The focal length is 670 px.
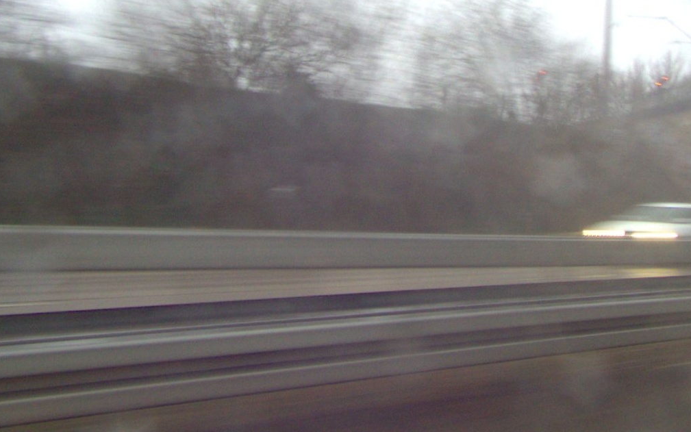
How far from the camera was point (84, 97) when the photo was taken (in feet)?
74.0

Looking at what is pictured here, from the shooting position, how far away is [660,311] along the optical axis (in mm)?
4908

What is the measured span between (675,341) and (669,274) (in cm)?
77

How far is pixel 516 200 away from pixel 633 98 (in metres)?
7.80

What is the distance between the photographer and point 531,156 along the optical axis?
30683mm

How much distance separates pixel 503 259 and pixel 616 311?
0.92 m

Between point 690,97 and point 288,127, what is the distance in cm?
2256

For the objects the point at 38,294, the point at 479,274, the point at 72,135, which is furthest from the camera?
the point at 72,135

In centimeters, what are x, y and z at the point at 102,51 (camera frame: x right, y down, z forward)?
(-733, -478, 2039)

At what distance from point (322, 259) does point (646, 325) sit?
255 centimetres

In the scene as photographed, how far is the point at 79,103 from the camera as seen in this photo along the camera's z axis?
74.4ft

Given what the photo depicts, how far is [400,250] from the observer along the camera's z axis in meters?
3.93

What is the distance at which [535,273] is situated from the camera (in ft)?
17.0

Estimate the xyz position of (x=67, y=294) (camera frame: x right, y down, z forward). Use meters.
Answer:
(-1.33, 0.36, 3.25)

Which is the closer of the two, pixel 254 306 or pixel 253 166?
pixel 254 306

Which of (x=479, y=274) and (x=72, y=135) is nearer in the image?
(x=479, y=274)

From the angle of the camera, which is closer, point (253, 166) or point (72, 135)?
point (72, 135)

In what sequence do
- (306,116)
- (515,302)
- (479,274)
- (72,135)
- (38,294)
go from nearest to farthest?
(38,294) → (515,302) → (479,274) → (72,135) → (306,116)

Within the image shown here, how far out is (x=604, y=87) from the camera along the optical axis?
32.6m

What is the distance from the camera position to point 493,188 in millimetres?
27605

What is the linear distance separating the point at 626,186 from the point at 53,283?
33.0m

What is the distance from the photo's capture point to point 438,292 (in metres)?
4.27

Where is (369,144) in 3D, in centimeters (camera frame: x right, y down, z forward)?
(89, -249, 2435)
